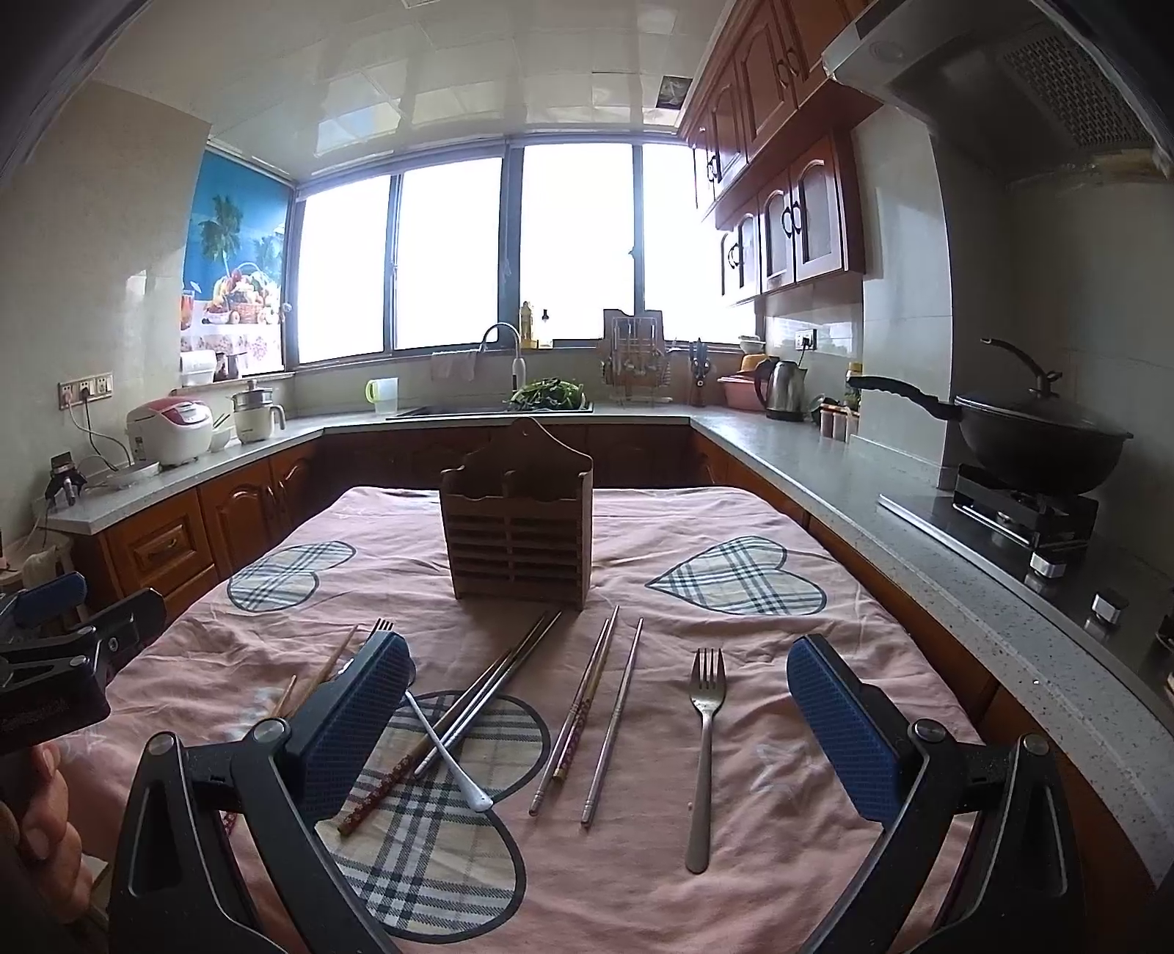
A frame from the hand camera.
Question: How far does the slatted wooden utensil holder at (515, 508) sit from the fork at (706, 684) in centimetres? No need to be exact.
Answer: around 23cm

Question: Teleop here, how wide is the slatted wooden utensil holder at (515, 508) so I can set the jaws in centimetres? No need to be exact.
Answer: around 15cm

Question: Could you estimate how far the fork at (706, 684) is from the camera in centimetres? No need to be exact.
Answer: around 32cm

Question: depth of the slatted wooden utensil holder at (515, 508)
In centimetres, please. No need to be exact.
Answer: around 43cm

